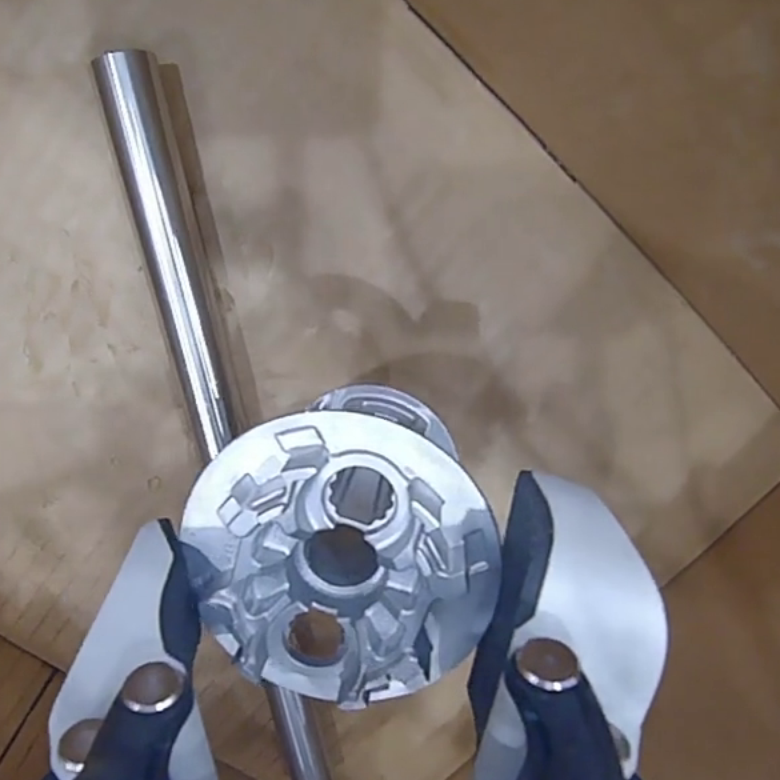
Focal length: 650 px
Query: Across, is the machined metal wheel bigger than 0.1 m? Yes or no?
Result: no
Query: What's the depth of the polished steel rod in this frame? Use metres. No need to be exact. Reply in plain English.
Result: Around 0.15 m.
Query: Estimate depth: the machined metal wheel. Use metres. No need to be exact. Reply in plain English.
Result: Close to 0.10 m.
